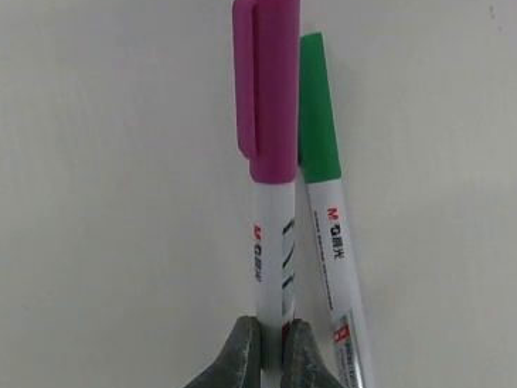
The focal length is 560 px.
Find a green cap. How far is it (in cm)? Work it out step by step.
Pixel: (319, 152)
Endpoints: (302, 37), (322, 180)
Apparent span = sqrt((322 - 302)^2 + (180 - 37)^2) = 144 px
True span: about 4.1 cm
Depth = focal length * true span / apparent span = 560 * 4.1 / 144 = 15.9 cm
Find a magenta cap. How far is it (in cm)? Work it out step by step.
Pixel: (265, 10)
Endpoints: (235, 80), (298, 80)
Apparent span = 298 - 235 = 63 px
True span: about 1.2 cm
Depth = focal length * true span / apparent span = 560 * 1.2 / 63 = 10.7 cm
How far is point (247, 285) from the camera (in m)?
0.17
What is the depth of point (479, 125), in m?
0.18
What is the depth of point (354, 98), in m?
0.17
